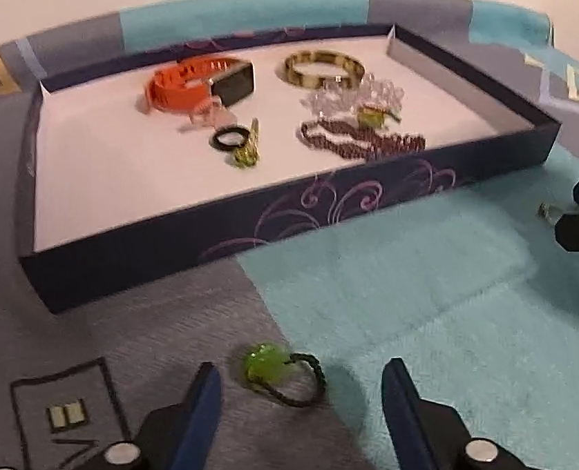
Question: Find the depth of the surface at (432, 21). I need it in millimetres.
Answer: It's 448 millimetres away.

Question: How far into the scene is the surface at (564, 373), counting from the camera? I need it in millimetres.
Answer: Its depth is about 135 millimetres.

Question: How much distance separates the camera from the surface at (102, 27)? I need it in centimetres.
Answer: It's 30.6 centimetres away.

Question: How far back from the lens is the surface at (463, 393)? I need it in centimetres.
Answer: Maybe 13.0 centimetres.

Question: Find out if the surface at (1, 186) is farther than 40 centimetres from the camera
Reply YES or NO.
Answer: NO

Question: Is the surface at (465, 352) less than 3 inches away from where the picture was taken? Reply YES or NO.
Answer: NO

